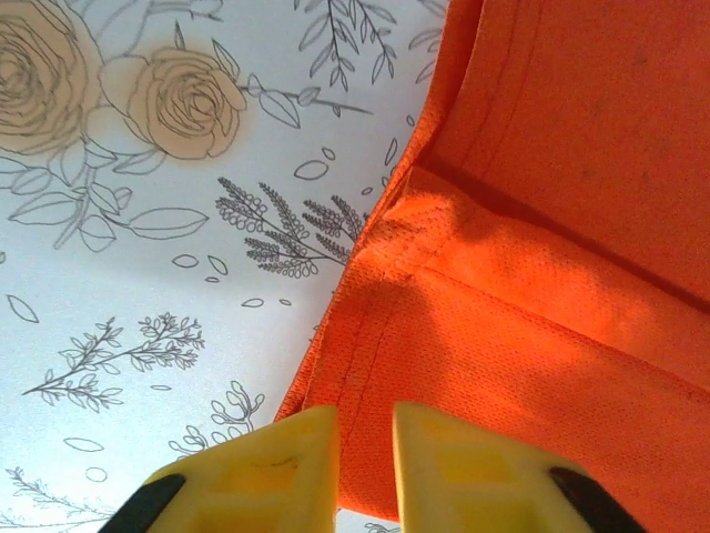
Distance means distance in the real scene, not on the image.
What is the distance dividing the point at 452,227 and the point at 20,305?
120mm

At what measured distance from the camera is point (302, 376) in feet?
0.423

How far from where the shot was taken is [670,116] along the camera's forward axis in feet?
0.376

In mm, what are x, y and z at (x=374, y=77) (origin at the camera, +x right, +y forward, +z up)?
(4, 108, 48)

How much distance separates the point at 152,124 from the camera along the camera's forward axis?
0.107 metres

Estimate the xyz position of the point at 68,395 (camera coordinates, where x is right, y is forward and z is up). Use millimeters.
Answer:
(-86, 126, -38)

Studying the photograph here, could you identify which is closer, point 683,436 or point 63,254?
point 63,254

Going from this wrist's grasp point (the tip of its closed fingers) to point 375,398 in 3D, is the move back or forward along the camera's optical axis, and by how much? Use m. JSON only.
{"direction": "forward", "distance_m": 0.036}

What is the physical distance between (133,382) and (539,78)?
14.0 centimetres

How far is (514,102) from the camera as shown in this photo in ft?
0.364

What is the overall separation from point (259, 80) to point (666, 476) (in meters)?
0.174

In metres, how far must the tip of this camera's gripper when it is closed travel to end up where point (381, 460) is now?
0.047

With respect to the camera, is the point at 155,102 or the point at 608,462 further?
the point at 608,462

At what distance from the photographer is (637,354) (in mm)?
128

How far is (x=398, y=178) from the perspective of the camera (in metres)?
0.113

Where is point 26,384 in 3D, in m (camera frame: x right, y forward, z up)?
(-0.097, 0.124, -0.034)

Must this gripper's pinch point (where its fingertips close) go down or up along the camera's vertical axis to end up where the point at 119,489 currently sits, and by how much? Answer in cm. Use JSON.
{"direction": "down", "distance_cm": 3.6}

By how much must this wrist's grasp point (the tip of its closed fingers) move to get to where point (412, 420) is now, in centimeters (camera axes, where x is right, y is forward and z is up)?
(0.8, -1.3, 0.6)

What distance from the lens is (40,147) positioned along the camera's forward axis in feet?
0.351

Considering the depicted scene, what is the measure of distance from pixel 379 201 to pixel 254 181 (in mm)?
33

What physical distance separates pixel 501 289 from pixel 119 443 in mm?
124

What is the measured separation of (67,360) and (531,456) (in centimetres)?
12.4

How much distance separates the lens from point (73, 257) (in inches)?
4.53

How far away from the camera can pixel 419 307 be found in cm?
12.3
